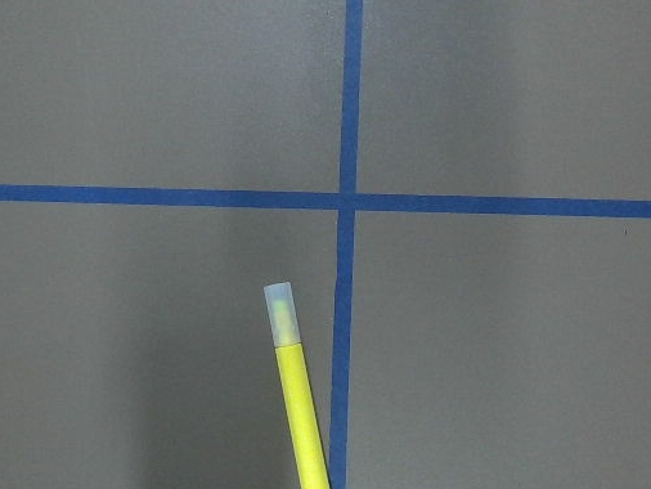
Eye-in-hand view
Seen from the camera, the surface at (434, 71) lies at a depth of 36 cm.
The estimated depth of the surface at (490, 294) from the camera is 35 cm.
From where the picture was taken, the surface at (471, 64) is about 36 cm away.
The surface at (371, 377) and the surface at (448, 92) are 17 cm apart.
